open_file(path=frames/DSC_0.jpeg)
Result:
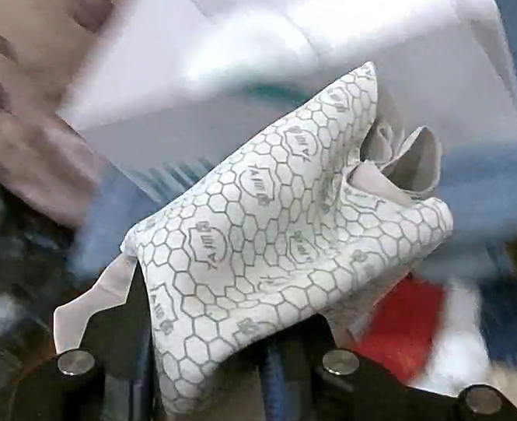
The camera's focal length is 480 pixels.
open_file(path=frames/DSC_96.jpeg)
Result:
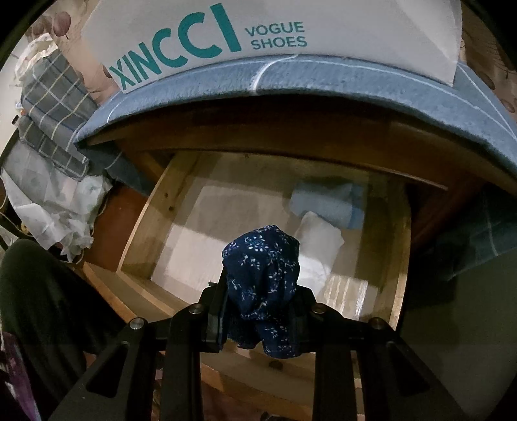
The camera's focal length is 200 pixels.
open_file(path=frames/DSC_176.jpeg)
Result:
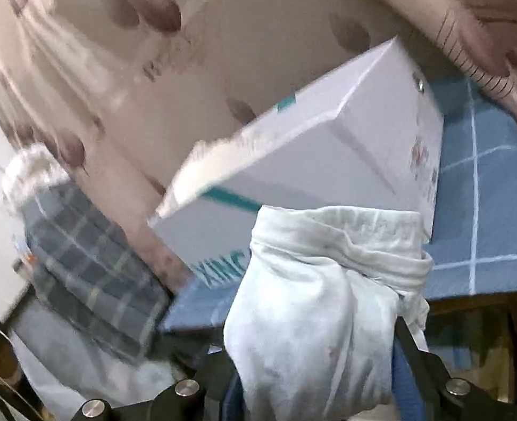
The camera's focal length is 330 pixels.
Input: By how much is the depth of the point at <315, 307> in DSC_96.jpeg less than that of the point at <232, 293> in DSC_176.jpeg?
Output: 27.4 cm.
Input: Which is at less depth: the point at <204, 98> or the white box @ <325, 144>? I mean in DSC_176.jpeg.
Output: The white box @ <325, 144>.
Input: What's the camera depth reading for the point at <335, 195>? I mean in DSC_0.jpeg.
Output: Roughly 11.8 cm.
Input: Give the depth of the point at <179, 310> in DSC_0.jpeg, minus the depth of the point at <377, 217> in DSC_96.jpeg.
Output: -15.1 cm.
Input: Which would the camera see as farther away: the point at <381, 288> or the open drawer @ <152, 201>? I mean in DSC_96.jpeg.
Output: The open drawer @ <152, 201>.
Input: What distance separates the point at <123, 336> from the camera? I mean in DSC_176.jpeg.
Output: Roughly 108.7 cm.
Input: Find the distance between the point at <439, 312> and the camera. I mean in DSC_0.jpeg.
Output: Roughly 41.9 cm.
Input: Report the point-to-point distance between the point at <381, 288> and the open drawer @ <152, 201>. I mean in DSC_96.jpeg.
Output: Roughly 35.3 cm.
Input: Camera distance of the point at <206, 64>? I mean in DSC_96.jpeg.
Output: Roughly 10.2 cm.
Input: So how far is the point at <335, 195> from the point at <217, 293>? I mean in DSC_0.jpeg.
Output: Roughly 4.2 cm.
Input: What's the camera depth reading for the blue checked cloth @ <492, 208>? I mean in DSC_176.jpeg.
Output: Roughly 17.8 cm.
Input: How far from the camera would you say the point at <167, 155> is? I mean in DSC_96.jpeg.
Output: Roughly 31.1 cm.
